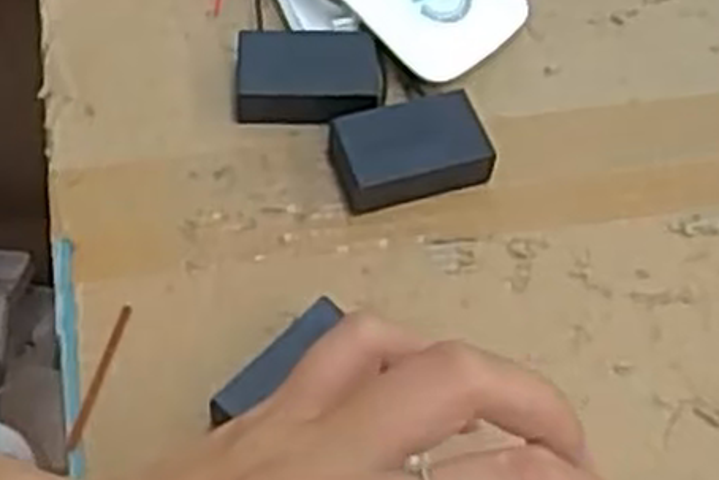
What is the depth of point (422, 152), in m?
0.382
